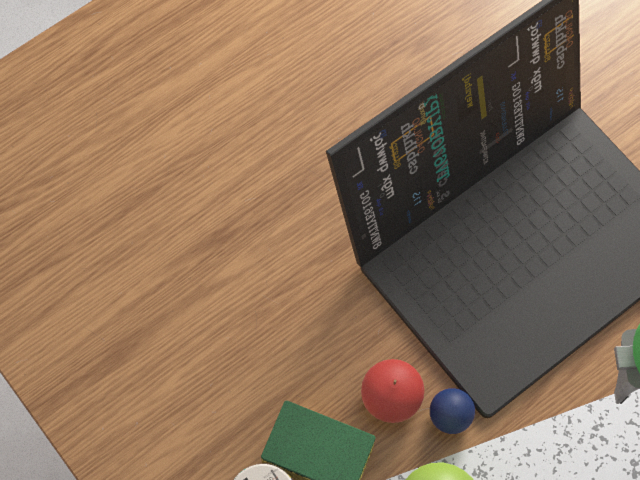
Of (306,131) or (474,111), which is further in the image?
(306,131)

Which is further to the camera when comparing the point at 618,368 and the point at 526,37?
the point at 526,37

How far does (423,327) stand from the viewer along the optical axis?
1287 mm

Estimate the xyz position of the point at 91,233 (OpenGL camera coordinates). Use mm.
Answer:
(-241, 7, -1334)

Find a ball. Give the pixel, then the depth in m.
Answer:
(452,411), 1.223 m

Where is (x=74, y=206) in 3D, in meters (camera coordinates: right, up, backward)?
(-0.261, 0.036, -1.345)

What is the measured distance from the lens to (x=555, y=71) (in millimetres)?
1303

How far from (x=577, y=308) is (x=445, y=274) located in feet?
0.46

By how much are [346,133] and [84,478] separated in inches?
18.02

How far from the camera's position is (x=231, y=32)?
142.3cm

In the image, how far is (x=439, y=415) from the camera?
4.029 ft

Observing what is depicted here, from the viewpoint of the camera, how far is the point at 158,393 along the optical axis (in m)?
1.27

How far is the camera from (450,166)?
129.3 cm

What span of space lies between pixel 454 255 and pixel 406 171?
0.389 ft

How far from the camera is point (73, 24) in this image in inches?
56.09

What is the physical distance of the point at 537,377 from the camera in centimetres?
126.9

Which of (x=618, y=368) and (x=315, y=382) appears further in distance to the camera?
(x=315, y=382)

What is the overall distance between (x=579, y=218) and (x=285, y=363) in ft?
1.13
